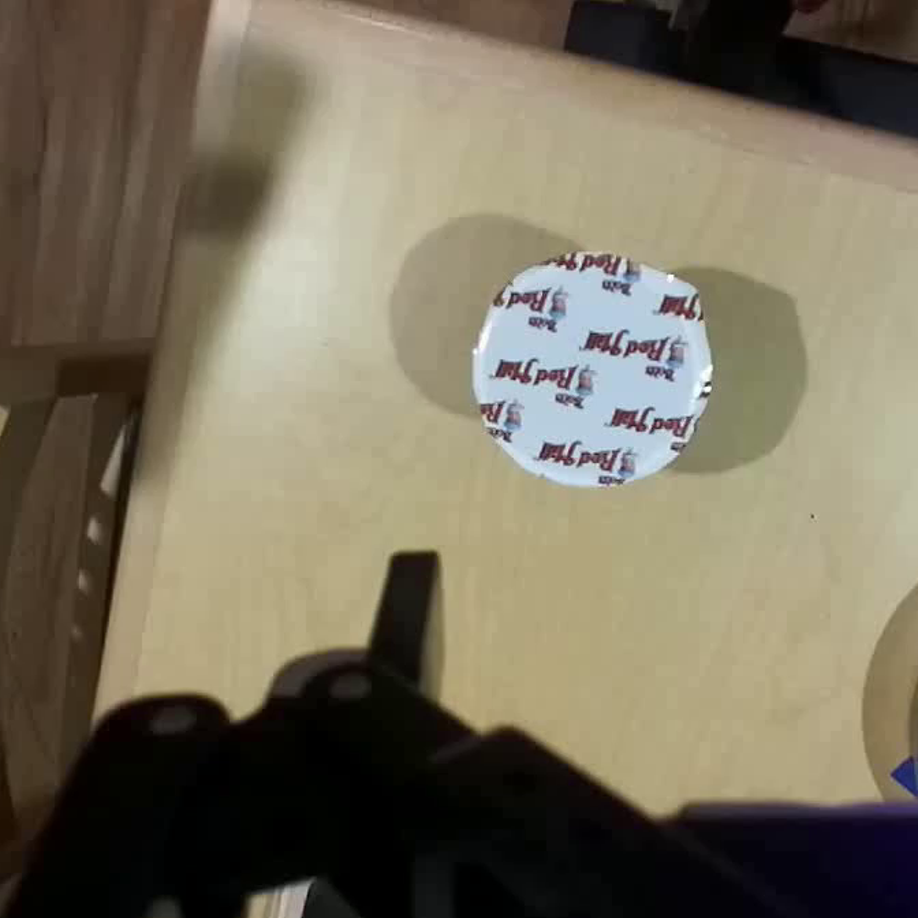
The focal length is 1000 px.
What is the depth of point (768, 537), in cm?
49.9
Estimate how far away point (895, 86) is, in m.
1.09
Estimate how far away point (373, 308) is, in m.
0.50
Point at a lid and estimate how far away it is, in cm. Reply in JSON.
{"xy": [594, 358], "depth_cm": 40.8}
